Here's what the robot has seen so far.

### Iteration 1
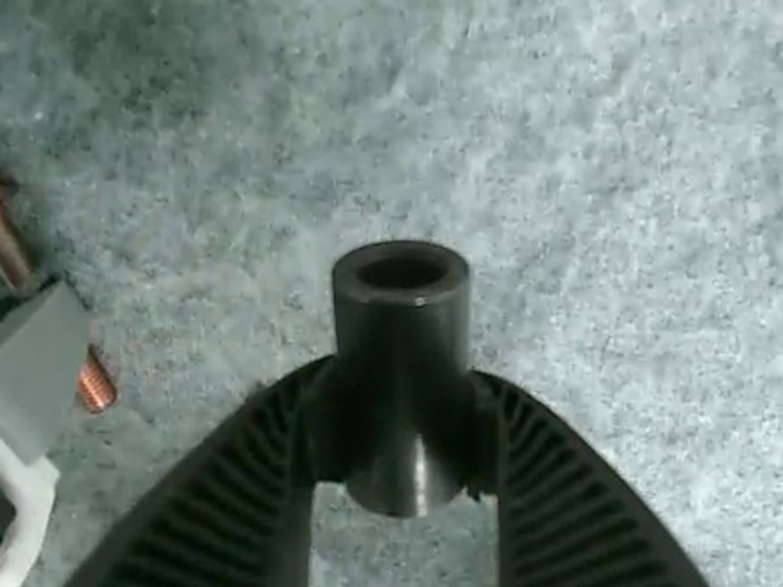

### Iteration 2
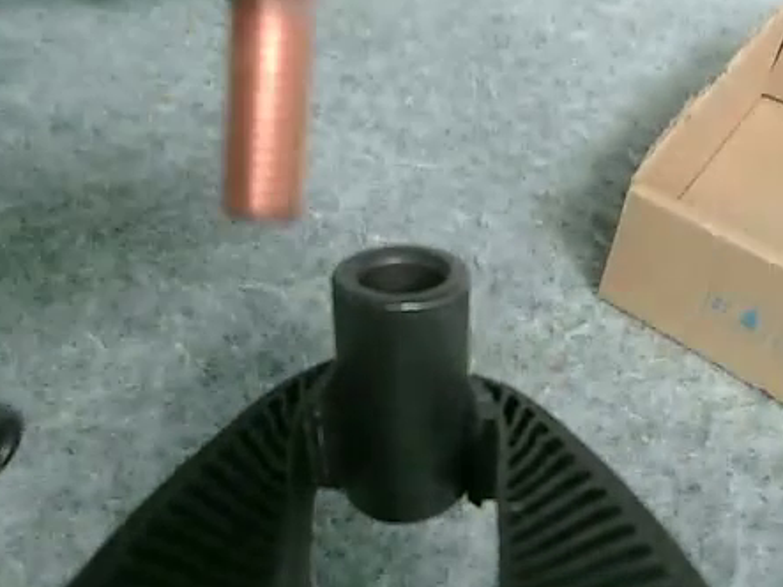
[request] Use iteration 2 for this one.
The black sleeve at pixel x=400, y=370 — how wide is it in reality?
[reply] roughly 0.020 m
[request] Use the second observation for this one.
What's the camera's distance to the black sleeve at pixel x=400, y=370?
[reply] roughly 0.103 m
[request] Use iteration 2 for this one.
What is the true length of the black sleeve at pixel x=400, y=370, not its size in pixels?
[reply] roughly 0.039 m
